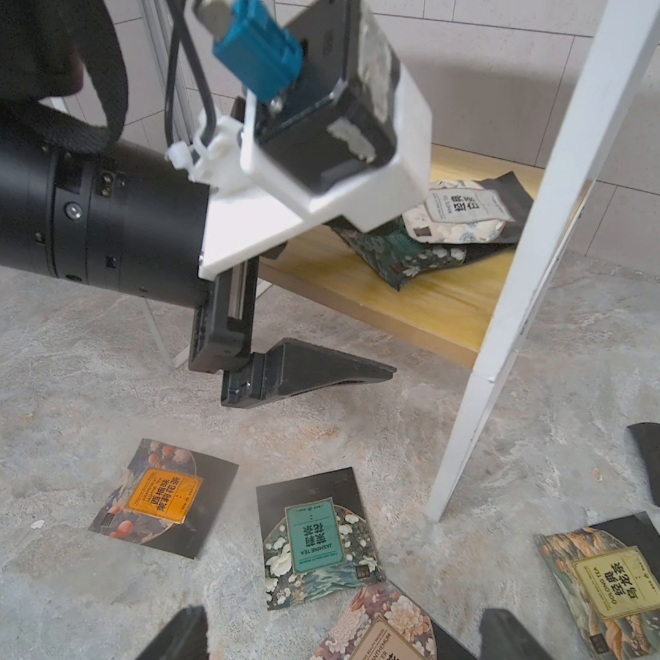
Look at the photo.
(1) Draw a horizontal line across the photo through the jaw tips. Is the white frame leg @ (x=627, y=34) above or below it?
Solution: above
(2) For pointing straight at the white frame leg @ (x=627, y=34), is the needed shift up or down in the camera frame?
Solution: up
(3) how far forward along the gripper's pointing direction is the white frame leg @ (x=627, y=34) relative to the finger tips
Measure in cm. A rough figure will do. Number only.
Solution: 7
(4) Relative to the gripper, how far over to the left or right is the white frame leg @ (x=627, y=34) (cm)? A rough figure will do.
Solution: right 7
